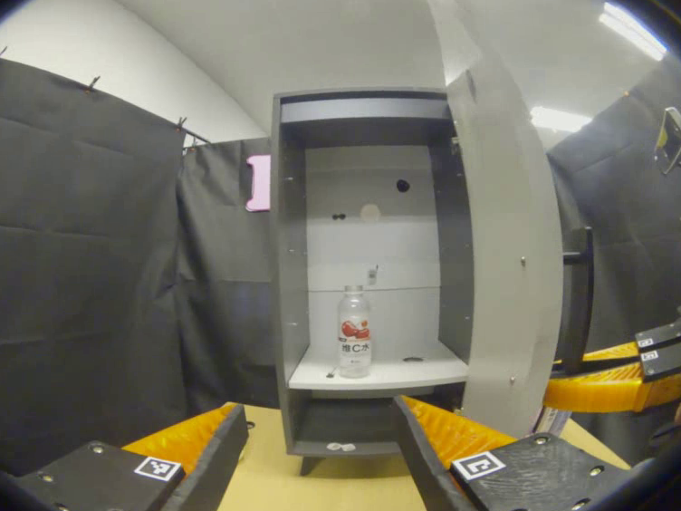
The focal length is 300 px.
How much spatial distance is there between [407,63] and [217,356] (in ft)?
9.876

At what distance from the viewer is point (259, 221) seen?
4.178 ft

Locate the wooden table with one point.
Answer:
(348,503)

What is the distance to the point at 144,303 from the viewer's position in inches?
39.45

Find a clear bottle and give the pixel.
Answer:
[353, 331]

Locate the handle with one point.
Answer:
[580,294]

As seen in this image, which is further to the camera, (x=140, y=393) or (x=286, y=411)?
(x=140, y=393)

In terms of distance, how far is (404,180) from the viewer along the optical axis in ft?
2.726

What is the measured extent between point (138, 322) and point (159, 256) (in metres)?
0.363

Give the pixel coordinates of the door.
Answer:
[511,285]

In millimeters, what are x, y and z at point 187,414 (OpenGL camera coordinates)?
(-720, -894, -1071)

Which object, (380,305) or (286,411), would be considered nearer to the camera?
(286,411)

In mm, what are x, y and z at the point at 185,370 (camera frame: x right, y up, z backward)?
(-738, -640, -1157)

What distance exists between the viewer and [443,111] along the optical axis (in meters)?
0.541

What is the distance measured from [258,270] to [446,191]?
861 mm

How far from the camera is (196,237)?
1252mm

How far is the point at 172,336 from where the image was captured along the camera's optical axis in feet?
3.625

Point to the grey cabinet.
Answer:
(290, 285)

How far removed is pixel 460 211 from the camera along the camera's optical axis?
2.106ft

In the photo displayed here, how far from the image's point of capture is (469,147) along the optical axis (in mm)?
483

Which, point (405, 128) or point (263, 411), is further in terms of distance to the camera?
point (263, 411)

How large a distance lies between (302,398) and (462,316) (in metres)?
0.466
